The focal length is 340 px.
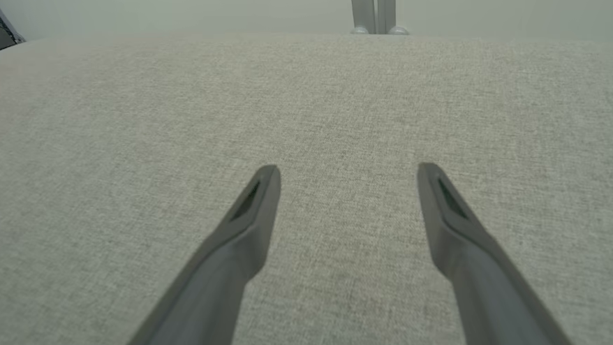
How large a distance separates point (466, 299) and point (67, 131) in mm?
276

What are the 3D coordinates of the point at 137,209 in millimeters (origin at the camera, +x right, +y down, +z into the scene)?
(-85, 18, 183)

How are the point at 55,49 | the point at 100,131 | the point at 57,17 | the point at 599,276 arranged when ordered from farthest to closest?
the point at 57,17
the point at 55,49
the point at 100,131
the point at 599,276

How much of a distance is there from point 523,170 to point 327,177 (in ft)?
0.305

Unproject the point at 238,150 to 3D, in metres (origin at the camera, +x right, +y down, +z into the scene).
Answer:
(-0.038, -0.013, 0.199)

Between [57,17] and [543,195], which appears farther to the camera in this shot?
[57,17]

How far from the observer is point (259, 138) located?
0.205 meters

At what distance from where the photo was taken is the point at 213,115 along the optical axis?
230 mm

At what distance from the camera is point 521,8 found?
469 millimetres

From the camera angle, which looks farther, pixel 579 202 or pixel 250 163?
pixel 250 163

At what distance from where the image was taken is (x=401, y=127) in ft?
0.619

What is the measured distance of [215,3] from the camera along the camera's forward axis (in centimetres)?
66.1

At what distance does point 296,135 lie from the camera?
19.9cm

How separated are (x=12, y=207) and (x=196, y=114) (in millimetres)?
114

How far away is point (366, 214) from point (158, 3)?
2.469ft

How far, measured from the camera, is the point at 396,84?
0.725 ft

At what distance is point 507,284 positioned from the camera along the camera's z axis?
0.216ft

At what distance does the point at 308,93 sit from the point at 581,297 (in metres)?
0.179

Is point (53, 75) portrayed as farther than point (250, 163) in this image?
Yes

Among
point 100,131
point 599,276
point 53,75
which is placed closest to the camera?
point 599,276

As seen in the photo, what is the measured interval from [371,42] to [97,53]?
284 millimetres

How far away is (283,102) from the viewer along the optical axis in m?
0.227

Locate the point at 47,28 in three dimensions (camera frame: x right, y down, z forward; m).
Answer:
(-0.674, -0.373, 0.904)
